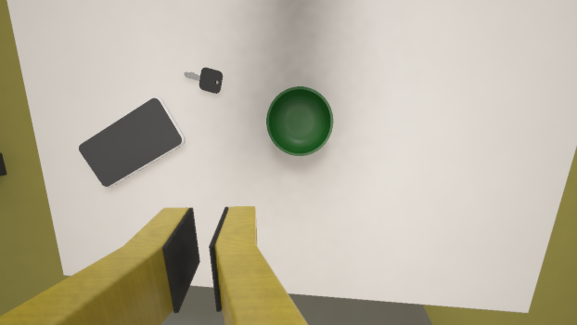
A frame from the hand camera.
As far as I can tell, the phone is 419 mm from the camera.
As far as I can tell, the spot at 442,242 is 425 mm from the camera.
As far as I can tell, the bowl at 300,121 is 394 mm from the camera.
As far as I can tell, the spot at 477,19 is 347 mm from the camera.
As far as I can tell, the key is 391 mm from the camera.
The vertical component of the bowl's offset from the gripper axis, in the wrist image, is 7 mm up.
With the gripper as reference, the phone sits to the left.
From the wrist cam's viewpoint, getting the tool on the key means going up.
